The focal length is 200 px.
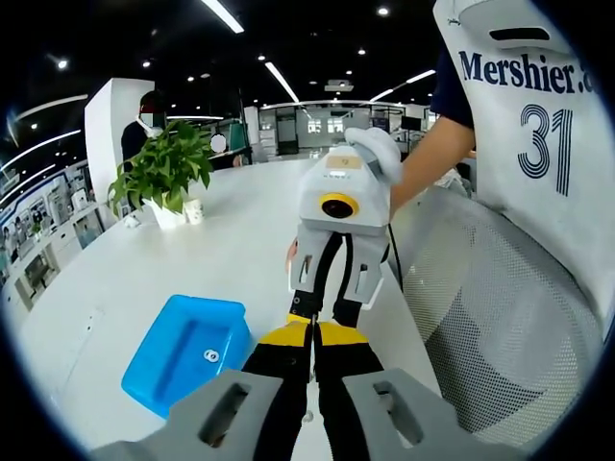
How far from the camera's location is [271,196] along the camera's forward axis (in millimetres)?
771

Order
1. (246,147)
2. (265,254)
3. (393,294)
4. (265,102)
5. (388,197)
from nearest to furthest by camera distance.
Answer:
1. (388,197)
2. (393,294)
3. (265,254)
4. (246,147)
5. (265,102)

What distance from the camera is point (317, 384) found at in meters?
0.174

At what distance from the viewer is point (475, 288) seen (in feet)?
0.626

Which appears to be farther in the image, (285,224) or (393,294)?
(285,224)

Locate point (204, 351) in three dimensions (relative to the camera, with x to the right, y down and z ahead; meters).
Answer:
(-0.140, 0.158, 0.205)

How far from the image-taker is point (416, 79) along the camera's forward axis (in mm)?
3285

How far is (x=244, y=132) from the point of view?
5.310ft

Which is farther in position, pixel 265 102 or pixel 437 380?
pixel 265 102

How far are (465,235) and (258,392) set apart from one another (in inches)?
11.82

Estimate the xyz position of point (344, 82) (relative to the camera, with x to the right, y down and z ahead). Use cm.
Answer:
(83.9, -376.9, 405.7)

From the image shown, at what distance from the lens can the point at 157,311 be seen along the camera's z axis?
25.9 centimetres

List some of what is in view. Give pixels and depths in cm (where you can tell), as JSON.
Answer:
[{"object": "numbered vest", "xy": [525, 144]}, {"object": "small washer", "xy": [210, 355], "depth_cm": 19.9}, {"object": "potted plant", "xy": [159, 172], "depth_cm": 43.1}]

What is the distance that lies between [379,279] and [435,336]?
163 mm

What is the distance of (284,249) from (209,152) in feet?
1.343

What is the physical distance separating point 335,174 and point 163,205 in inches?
22.37

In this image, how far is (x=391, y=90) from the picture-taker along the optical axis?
13.514 feet

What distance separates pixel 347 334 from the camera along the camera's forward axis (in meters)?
0.093
